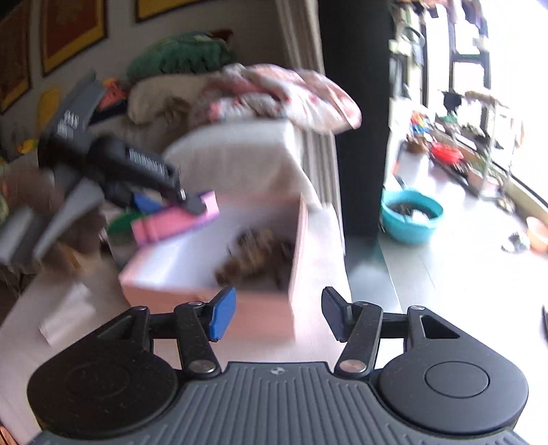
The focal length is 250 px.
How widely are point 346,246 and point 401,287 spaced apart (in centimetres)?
35.3

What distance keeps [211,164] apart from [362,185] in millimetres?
794

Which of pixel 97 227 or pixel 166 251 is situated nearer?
pixel 97 227

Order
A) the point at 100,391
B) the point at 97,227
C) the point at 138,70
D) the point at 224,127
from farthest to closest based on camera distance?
1. the point at 138,70
2. the point at 224,127
3. the point at 97,227
4. the point at 100,391

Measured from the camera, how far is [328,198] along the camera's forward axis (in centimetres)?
93.8

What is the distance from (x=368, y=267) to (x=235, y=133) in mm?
877

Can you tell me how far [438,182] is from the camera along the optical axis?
178.1 centimetres

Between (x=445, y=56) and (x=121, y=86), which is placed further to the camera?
(x=445, y=56)

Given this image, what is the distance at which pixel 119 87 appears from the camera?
1.01 meters

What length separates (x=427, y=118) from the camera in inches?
102.57

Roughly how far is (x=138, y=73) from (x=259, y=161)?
3.036 feet

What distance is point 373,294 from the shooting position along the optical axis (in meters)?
0.97

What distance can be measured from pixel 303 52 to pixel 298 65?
0.05 metres

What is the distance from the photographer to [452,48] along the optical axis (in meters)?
1.77

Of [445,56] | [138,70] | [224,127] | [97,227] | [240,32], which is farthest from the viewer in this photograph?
[445,56]

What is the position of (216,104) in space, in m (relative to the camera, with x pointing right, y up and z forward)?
(-0.147, 0.309, 0.557)

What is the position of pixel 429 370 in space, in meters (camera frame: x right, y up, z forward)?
(0.039, -0.036, 0.050)

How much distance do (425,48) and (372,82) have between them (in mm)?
2748

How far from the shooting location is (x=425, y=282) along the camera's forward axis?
974 mm

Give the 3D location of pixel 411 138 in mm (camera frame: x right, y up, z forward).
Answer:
(1506, 1040, 2444)

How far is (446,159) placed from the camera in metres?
1.99

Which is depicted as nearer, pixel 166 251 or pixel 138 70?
pixel 166 251

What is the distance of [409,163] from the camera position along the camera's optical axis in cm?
212.4
